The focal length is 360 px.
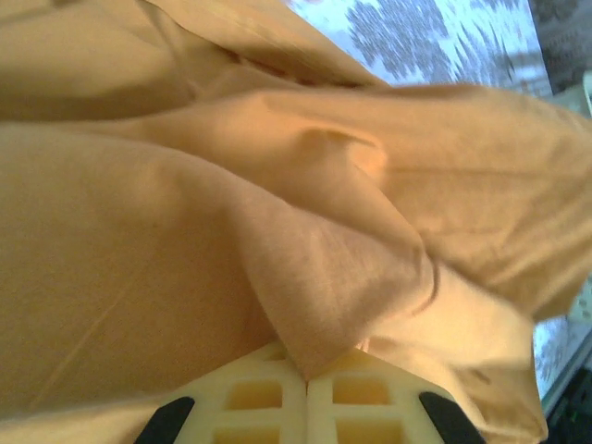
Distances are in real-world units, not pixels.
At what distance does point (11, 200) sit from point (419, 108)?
0.491 feet

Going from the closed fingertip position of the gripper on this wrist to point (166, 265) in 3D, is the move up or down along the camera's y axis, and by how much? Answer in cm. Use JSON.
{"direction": "up", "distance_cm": 2.0}

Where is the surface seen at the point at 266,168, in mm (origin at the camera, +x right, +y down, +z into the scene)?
(-13, -22, 145)

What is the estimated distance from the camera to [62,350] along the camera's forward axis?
10.6 cm

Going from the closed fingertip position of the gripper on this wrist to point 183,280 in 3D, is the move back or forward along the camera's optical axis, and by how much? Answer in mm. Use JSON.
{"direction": "forward", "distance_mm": 25}

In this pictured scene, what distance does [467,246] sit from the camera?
0.507ft

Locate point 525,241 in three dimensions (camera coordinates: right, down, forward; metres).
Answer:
(0.099, 0.008, 0.156)

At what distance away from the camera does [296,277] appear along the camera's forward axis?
88 millimetres

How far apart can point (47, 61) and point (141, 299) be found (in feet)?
0.360

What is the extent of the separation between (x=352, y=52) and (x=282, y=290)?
0.847 feet

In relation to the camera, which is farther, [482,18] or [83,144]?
[482,18]

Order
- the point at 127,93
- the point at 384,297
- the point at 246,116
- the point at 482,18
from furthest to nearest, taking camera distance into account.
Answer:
1. the point at 482,18
2. the point at 127,93
3. the point at 246,116
4. the point at 384,297

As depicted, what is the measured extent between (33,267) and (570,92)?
0.467 m

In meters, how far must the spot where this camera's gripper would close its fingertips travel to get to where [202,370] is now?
0.039

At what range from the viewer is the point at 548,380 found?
0.401 meters

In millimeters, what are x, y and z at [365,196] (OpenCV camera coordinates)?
(24, -10, 132)

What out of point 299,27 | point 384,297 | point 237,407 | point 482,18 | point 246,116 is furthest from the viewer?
point 482,18

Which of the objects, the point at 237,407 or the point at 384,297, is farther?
the point at 384,297

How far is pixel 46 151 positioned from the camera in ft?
0.392

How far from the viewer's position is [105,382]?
106 mm

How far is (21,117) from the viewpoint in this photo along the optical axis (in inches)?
5.68

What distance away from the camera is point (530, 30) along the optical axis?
51.2cm

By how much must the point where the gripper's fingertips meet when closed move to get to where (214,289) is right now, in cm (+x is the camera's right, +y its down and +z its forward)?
(-3.0, -1.2, 2.4)

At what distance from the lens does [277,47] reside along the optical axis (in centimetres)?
21.8

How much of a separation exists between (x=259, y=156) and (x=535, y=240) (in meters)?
0.124

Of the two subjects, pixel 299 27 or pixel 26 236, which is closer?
pixel 26 236

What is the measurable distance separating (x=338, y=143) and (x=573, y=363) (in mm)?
487
